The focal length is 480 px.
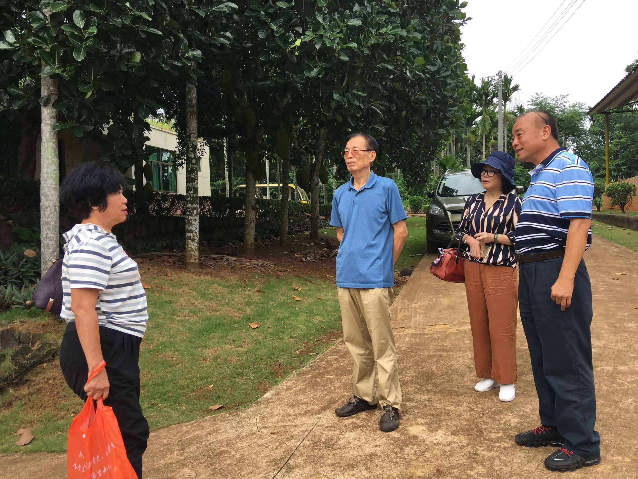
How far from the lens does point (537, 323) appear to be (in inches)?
112

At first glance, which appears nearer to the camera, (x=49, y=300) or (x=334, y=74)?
(x=49, y=300)

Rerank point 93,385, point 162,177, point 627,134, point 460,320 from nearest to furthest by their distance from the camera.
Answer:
point 93,385
point 460,320
point 162,177
point 627,134

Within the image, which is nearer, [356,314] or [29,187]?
[356,314]

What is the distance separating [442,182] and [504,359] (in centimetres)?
863

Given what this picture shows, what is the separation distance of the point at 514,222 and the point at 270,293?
428 centimetres

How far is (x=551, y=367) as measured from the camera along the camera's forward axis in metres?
2.80

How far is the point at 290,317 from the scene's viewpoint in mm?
6400

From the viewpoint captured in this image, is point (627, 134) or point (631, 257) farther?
point (627, 134)

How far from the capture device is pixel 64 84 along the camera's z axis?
18.4 feet

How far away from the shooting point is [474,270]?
3.84 m

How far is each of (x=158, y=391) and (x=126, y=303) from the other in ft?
7.76

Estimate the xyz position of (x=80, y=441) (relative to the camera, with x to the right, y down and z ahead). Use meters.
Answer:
(-0.99, 0.84, 2.02)

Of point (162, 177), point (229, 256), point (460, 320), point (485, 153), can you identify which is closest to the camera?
point (460, 320)

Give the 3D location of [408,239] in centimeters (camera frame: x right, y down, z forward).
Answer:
(295, -2, 1586)

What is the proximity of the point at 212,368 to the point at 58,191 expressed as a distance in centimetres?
275

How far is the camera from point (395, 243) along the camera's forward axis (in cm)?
356

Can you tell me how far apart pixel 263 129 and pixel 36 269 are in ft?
17.5

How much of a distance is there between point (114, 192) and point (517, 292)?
314 cm

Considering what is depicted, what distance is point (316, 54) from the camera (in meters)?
6.87

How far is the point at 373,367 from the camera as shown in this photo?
366 centimetres

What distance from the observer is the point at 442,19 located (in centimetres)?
959

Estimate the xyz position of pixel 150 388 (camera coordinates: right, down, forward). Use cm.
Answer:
(-151, 133, 435)
